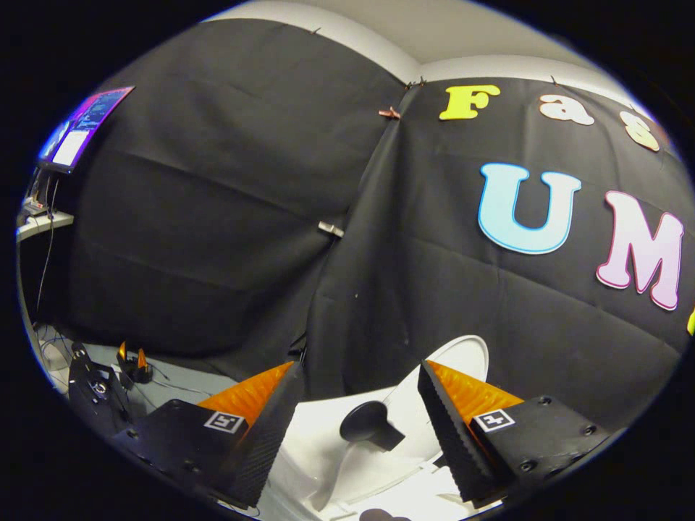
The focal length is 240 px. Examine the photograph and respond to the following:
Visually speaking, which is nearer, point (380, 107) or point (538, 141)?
point (538, 141)

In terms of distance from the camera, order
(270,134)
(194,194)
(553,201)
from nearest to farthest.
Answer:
(553,201) → (194,194) → (270,134)

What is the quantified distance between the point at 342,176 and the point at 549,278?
2.643 ft

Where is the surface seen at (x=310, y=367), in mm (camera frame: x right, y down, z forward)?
(-159, 506, 888)

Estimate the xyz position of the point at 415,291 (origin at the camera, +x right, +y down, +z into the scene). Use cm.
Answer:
(21.5, 11.5, 72.9)

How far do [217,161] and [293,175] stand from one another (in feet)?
0.880

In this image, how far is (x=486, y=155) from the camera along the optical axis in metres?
0.644

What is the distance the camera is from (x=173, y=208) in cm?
54.1

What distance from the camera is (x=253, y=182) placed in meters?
0.663

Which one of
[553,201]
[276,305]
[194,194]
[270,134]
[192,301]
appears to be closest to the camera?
[553,201]

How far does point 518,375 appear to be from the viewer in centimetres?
40.7

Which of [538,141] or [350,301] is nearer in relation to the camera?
[538,141]

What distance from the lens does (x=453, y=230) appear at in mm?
684

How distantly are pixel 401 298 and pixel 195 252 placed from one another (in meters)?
0.697

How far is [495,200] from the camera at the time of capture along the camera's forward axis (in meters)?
0.594

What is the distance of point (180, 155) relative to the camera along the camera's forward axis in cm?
47.5

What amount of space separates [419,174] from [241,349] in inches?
44.24

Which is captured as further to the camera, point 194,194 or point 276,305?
point 276,305

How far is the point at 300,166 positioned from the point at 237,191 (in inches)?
9.34

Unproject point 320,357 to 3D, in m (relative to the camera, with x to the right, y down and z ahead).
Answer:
(-0.117, 0.454, 0.892)

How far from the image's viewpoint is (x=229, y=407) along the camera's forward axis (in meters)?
0.083

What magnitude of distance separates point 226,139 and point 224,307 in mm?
660

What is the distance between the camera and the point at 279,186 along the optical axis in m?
0.727
